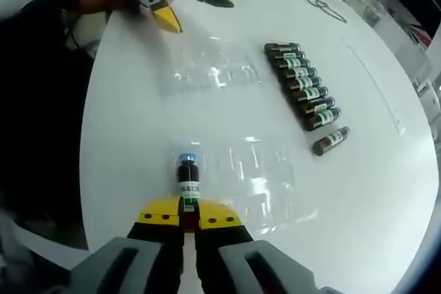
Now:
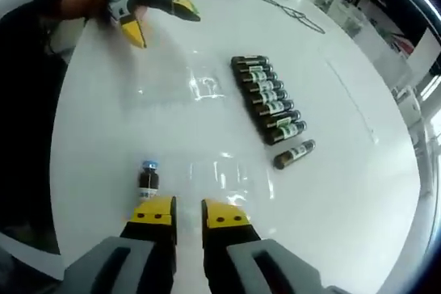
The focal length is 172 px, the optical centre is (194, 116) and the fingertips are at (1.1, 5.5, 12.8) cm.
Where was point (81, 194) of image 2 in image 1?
[112, 187]
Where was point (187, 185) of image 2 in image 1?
[228, 175]
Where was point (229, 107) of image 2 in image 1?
[266, 92]
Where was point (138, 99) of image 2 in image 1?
[173, 85]
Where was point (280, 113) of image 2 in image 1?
[317, 99]
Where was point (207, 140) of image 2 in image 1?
[247, 126]
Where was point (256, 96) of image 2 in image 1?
[293, 82]
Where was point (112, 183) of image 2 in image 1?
[147, 176]
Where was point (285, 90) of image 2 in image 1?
[319, 76]
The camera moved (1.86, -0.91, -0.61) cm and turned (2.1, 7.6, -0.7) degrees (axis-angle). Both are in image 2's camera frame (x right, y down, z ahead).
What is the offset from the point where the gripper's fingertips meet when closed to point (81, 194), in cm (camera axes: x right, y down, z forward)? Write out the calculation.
Match in image 1: (112, 187)
Lens distortion: too large to triangulate
Depth by eye ≈ 13.7 cm
Right of the camera ≈ -11.9 cm
Down from the camera ≈ 8.2 cm
From the fingertips = (right, down, depth) - fingertips = (-11.9, 8.2, 13.7) - (1.1, 5.5, 12.8) = (-13.0, 2.7, 0.9) cm
Between the fingers? no
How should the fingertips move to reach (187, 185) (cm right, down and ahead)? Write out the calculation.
Match in image 1: (228, 175)
Lens distortion: too large to triangulate
Depth by eye ≈ 16.0 cm
Right of the camera ≈ -0.7 cm
Down from the camera ≈ 6.9 cm
From the fingertips = (right, down, depth) - fingertips = (-0.7, 6.9, 16.0) - (1.1, 5.5, 12.8) = (-1.8, 1.4, 3.2) cm
Between the fingers? no
